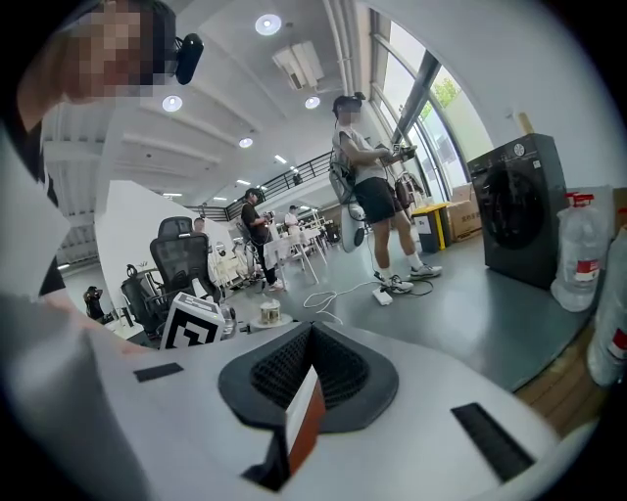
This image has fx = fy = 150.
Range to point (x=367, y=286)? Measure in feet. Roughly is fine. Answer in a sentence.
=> I'd say 5 feet.
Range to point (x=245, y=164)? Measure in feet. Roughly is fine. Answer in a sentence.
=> I'd say 20 feet.
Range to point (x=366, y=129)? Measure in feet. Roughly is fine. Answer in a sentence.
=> I'd say 15 feet.
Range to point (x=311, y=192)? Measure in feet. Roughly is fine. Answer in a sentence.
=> I'd say 19 feet.
